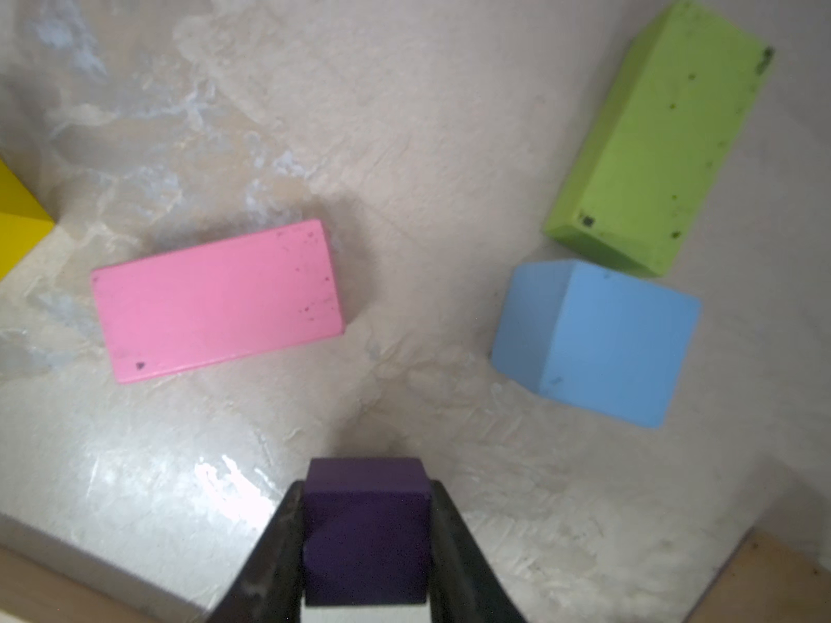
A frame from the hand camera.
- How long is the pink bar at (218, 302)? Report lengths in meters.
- Approx. 0.062 m
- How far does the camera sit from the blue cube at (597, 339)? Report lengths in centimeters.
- Approx. 7.9 cm
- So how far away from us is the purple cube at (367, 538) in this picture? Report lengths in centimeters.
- Approx. 8.6 cm
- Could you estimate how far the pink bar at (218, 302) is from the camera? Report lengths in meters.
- Approx. 0.091 m
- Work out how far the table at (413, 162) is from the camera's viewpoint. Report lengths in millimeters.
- Approx. 105 mm
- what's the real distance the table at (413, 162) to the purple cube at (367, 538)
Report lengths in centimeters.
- Approx. 9.7 cm
